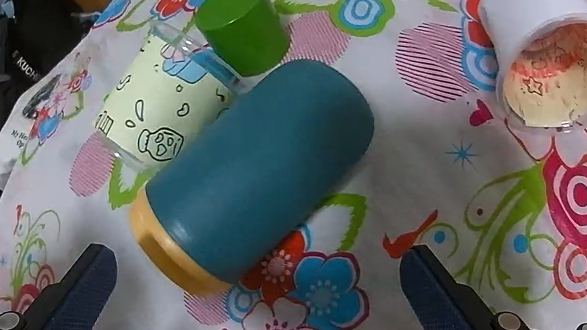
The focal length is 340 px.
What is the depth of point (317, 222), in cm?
16.4
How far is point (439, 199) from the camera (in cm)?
14.4
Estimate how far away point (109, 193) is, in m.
0.229
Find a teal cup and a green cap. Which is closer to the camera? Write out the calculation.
Teal cup: at (254, 171), depth ~ 13.2 cm
Green cap: at (243, 30), depth ~ 19.5 cm
Compare the depths: 13.2 < 19.5
Closer: teal cup
